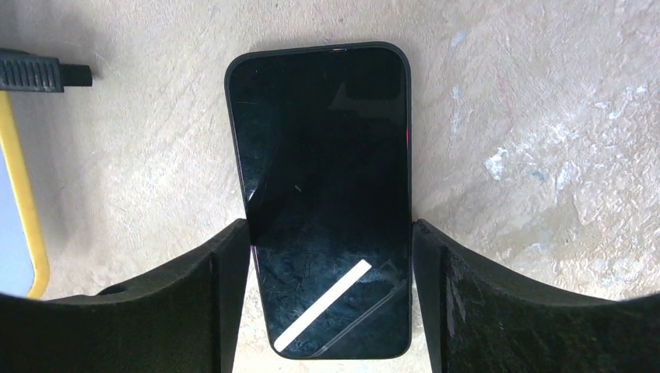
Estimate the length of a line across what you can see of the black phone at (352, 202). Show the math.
Physical size ≈ 7.2 cm
Edges: (245, 210), (411, 198)
Apparent size = √((411 - 245)² + (210 - 198)²) = 166 px
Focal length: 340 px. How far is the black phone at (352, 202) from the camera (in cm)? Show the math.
Depth = focal length × physical size / apparent size = 340 × 7.2 / 166 = 14.7 cm
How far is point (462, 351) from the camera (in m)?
0.091
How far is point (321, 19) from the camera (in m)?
0.128
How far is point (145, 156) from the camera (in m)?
0.160
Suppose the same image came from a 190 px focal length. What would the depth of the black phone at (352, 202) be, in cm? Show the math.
Depth = focal length × physical size / apparent size = 190 × 7.2 / 166 = 8.2 cm
